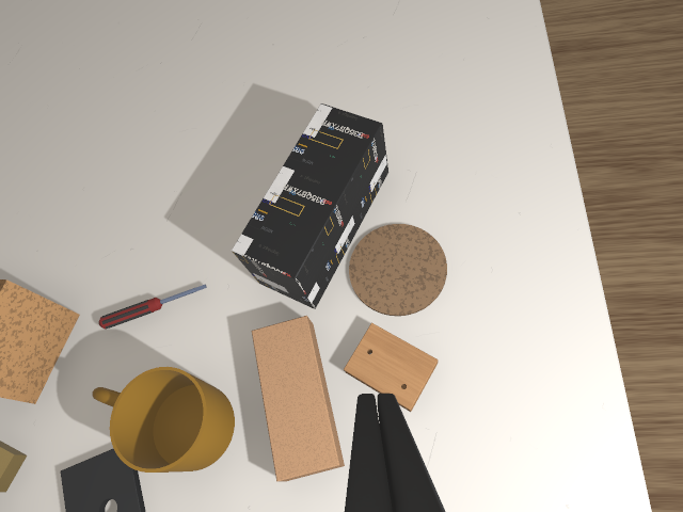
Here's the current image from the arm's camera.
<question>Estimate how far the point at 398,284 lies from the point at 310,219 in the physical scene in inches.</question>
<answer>4.0</answer>
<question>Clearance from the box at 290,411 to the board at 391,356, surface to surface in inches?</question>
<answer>0.7</answer>
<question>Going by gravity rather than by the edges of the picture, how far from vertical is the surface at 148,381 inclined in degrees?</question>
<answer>2</answer>
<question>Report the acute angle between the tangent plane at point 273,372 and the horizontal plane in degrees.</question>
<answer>0</answer>
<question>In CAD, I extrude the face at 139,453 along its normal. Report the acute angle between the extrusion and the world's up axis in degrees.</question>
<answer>89</answer>
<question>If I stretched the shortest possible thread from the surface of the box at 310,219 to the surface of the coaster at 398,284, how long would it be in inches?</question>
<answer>0.3</answer>
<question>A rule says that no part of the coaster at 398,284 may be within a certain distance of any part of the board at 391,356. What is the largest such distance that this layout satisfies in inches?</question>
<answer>0.5</answer>
